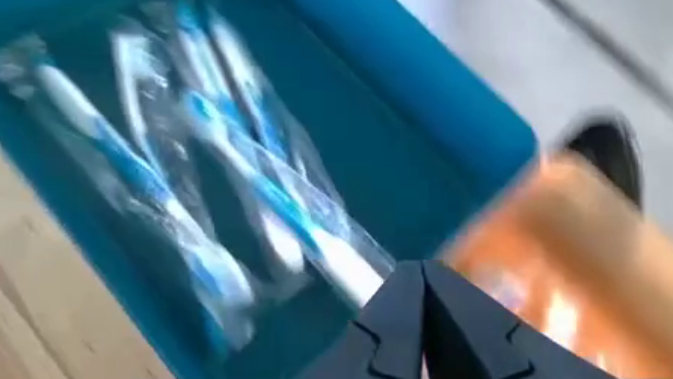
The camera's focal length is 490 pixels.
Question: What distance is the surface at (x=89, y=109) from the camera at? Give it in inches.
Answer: 10.5

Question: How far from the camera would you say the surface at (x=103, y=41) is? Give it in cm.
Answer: 29.0

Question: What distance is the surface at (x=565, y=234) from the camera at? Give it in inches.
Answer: 9.7

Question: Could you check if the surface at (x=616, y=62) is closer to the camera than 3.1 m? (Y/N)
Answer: Y

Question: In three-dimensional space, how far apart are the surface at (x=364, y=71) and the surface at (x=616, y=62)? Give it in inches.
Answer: 63.7

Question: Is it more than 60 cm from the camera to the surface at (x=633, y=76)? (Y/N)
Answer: Y

